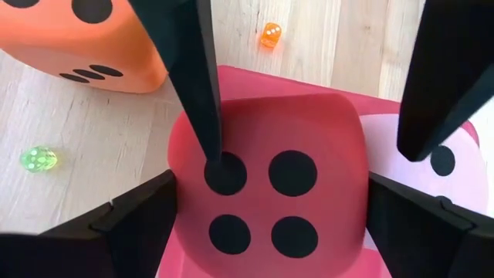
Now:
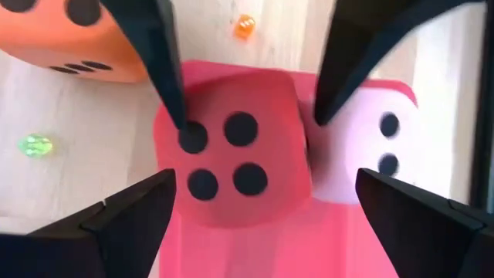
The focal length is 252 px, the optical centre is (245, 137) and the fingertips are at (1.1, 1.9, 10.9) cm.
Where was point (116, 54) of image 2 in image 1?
[128, 57]
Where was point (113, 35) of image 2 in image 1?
[124, 35]
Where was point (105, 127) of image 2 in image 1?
[115, 141]
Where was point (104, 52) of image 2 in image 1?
[114, 55]
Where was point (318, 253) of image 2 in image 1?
out of view
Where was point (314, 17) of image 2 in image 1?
[347, 24]
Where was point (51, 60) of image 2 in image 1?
[57, 64]
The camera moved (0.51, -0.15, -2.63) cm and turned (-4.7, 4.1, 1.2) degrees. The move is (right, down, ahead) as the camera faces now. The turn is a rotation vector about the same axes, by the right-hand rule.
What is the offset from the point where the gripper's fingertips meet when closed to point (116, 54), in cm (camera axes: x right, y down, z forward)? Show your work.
Match in image 1: (128, 57)
Lens distortion: small
With the camera's turn undone = (128, 57) rotated by (4.7, -4.1, -1.2) degrees = (99, 33)
Shift in y = 33 - 54 = -21 px
Pixels from centre = 33 - 137 = -104 px
Depth = (focal length * move down - pixels from centre * move ahead) / shift = (252 * (-0.15) - (-104) * (-2.63)) / (-21) = (-37.8 - 273.52) / (-21) = -311.32 / (-21) = 14.8 cm
Right of the camera = (x - centre x) * depth / focal length = (116 - 245) * 14.8 / 252 = -7.6 cm
Down from the camera = (y - centre y) * depth / focal length = (54 - 137) * 14.8 / 252 = -4.9 cm
From the fingertips = (right, down, depth) - fingertips = (-7.6, -4.9, 14.8) - (1.1, 1.9, 10.9) = (-8.7, -6.8, 3.9) cm
Is that point where the fingertips would close? no
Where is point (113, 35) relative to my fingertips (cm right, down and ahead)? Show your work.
Match in image 1: (124, 35)
Lens distortion: small
With the camera's turn undone = (124, 35) rotated by (4.7, -4.1, -1.2) degrees = (93, 8)
Shift in y = 8 - 35 = -27 px
Pixels from centre = 8 - 137 = -129 px
Depth = (focal length * move down - pixels from centre * move ahead) / shift = (252 * (-0.15) - (-129) * (-2.63)) / (-27) = (-37.8 - 339.27) / (-27) = -377.07 / (-27) = 14.0 cm
Right of the camera = (x - centre x) * depth / focal length = (113 - 245) * 14.0 / 252 = -7.3 cm
Down from the camera = (y - centre y) * depth / focal length = (35 - 137) * 14.0 / 252 = -5.7 cm
From the fingertips = (right, down, depth) - fingertips = (-7.3, -5.7, 14.0) - (1.1, 1.9, 10.9) = (-8.4, -7.6, 3.1) cm
Is that point where the fingertips would close? no
